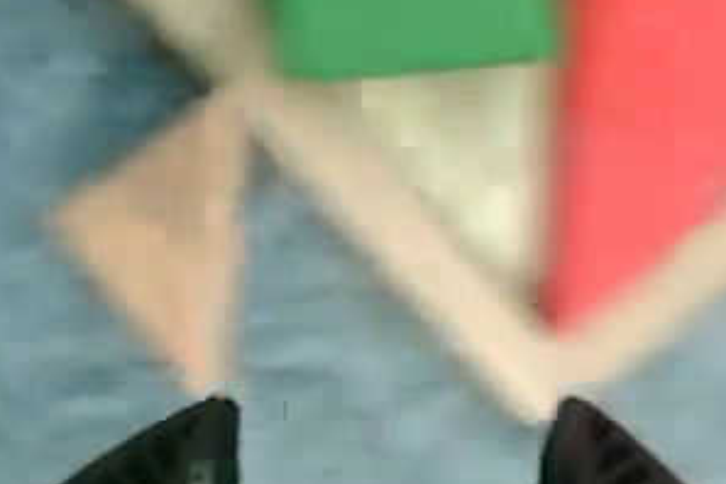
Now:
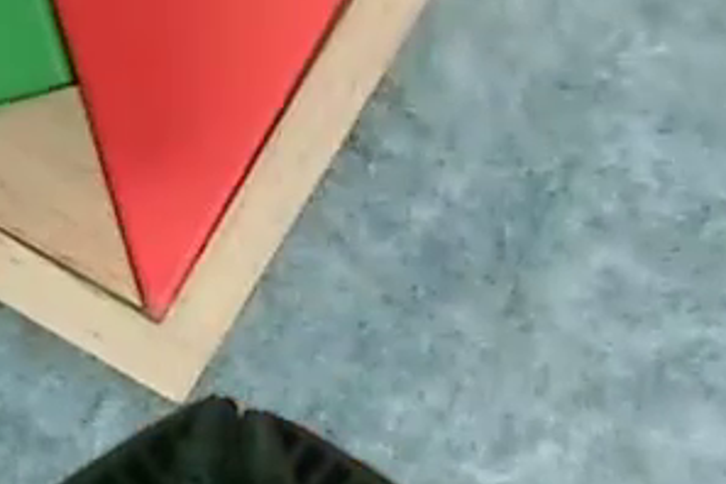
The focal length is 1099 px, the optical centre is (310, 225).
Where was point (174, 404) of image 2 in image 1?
[502, 411]
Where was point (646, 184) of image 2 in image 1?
out of view
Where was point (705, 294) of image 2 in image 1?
out of view
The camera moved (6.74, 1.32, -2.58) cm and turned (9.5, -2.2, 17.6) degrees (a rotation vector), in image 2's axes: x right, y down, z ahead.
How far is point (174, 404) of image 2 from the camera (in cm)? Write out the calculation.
Same point in image 1: (502, 411)
Lens distortion: small
With the camera's turn undone = (502, 411) rotated by (-9.5, 2.2, -17.6) degrees = (632, 527)
Disparity in x = 632 - 174 = 458 px
Pixels from centre = 632 - 310 = 322 px
Depth = (focal length * move right - pixels from centre * move ahead) / disparity = (1099 * 6.74 - 322 * (-2.58)) / 458 = (7407.26 - (-830.76)) / 458 = 8238.02 / 458 = 18.0 cm
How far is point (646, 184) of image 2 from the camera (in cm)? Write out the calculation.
Same point in image 1: out of view, so can't triangulate
Estimated depth: about 17.4 cm
